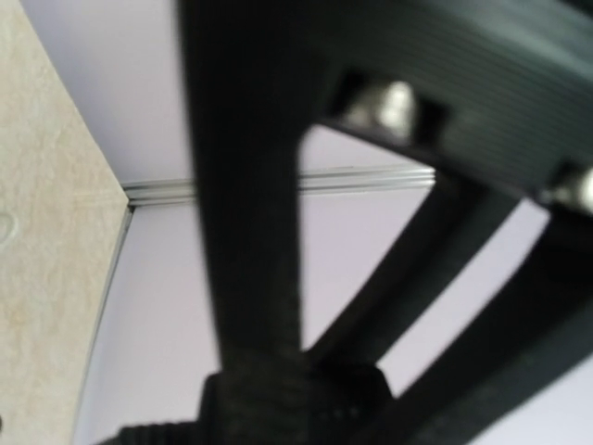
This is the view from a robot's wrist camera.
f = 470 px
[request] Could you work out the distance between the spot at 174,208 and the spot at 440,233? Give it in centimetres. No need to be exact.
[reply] approx. 77 cm
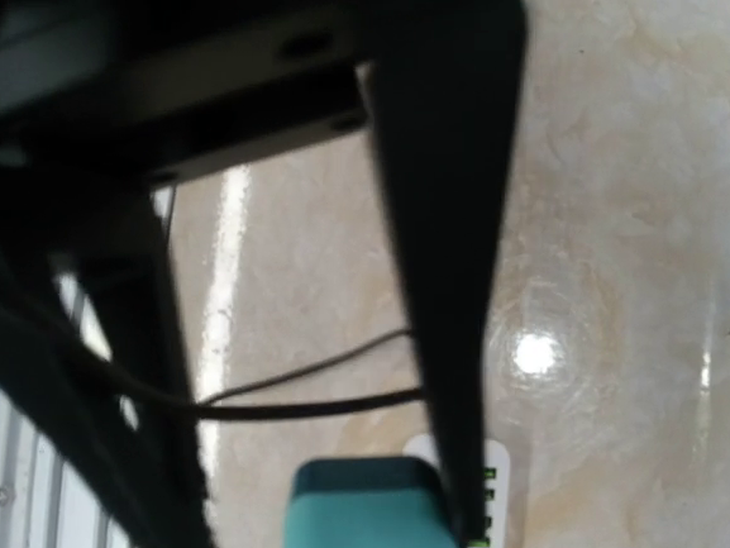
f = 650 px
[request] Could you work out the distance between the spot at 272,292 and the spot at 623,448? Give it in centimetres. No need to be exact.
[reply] approx. 20 cm
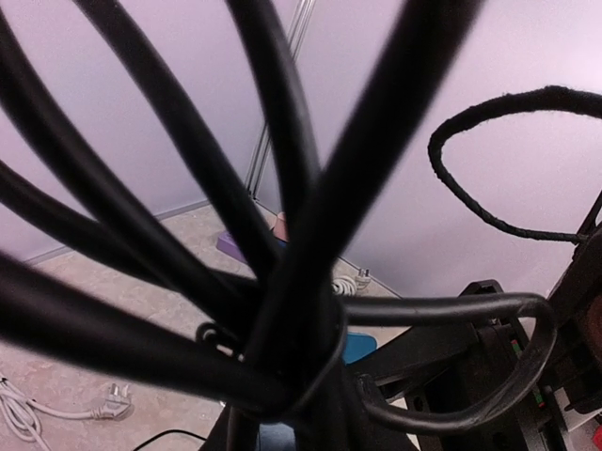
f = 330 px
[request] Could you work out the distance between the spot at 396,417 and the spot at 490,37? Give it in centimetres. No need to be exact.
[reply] approx. 74 cm
